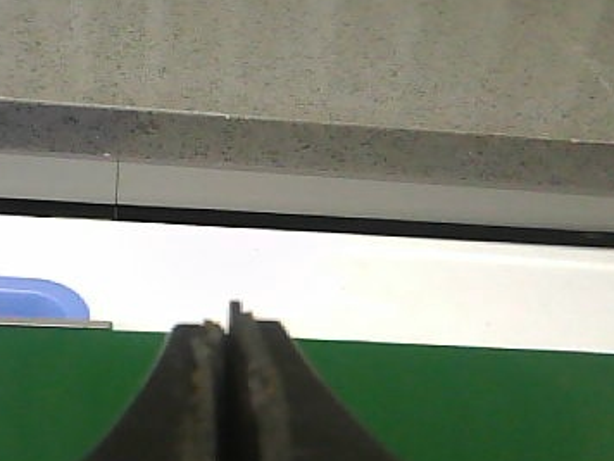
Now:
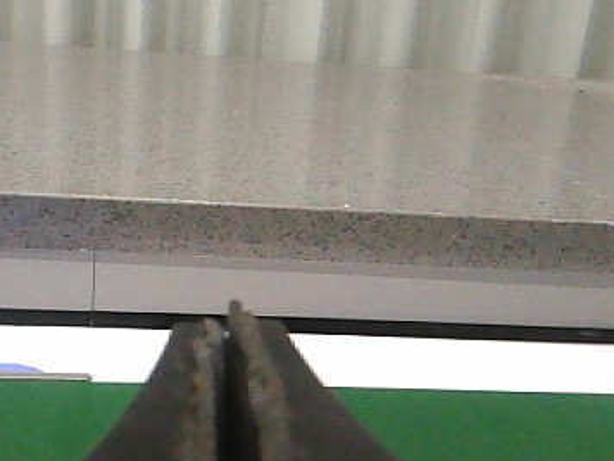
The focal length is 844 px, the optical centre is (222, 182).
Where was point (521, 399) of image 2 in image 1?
[506, 359]
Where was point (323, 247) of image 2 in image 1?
[340, 159]
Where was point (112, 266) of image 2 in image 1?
[136, 166]
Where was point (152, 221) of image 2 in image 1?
[173, 131]
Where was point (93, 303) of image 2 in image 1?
[118, 197]
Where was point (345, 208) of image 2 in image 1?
[365, 122]
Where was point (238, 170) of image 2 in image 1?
[262, 66]
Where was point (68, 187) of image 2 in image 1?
[91, 92]
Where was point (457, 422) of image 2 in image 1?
[443, 384]
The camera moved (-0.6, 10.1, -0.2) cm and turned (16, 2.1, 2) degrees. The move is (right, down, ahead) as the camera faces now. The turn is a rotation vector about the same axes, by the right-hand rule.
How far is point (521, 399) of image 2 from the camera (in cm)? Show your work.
Same point in image 1: (506, 359)
Lens distortion: small
Corrected for the turn = (506, 359) rotated by (-16, -2.1, -2) degrees = (510, 613)
Shift in y = 613 − 399 = 214 px
Pixels from centre = 613 − 182 = 431 px
Depth = (focal length × move down − pixels from centre × move ahead) ÷ shift = (844 × 10.1 − 431 × (-0.2)) ÷ 214 = (8524.4 − (-86.2)) ÷ 214 = 8610.6 ÷ 214 = 40.2 cm
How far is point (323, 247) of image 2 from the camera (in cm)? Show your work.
Same point in image 1: (340, 159)
Lens distortion: small
Corrected for the turn = (340, 159) rotated by (-16, -2.1, -2) degrees = (315, 395)
Shift in y = 395 − 247 = 148 px
Pixels from centre = 395 − 182 = 213 px
Depth = (focal length × move down − pixels from centre × move ahead) ÷ shift = (844 × 10.1 − 213 × (-0.2)) ÷ 148 = (8524.4 − (-42.6)) ÷ 148 = 8567 ÷ 148 = 57.9 cm
